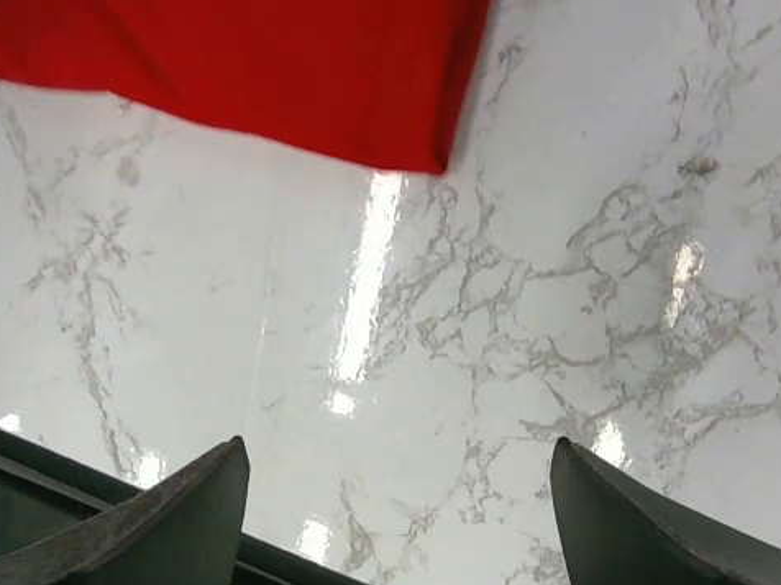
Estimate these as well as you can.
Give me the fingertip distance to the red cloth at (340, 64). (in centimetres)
around 17.1cm
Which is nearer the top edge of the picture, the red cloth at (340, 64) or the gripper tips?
the red cloth at (340, 64)
